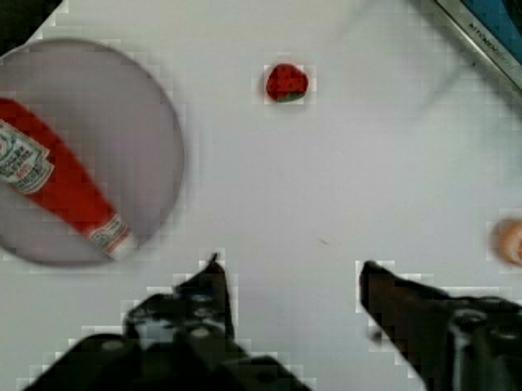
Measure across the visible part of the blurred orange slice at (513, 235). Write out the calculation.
Physical span ≈ 5.3 cm
Edge pixels: (513, 217), (513, 264)
Apparent span = 264 - 217 = 47 px
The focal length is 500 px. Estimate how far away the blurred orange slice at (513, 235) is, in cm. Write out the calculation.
Distance = focal length × physical span / apparent span = 500 × 5.3 / 47 = 56.4 cm
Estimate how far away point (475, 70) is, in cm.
56.4
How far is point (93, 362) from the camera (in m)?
0.10
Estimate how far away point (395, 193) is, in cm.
56.2
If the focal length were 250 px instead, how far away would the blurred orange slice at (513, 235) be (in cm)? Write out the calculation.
Distance = focal length × physical span / apparent span = 250 × 5.3 / 47 = 28.2 cm
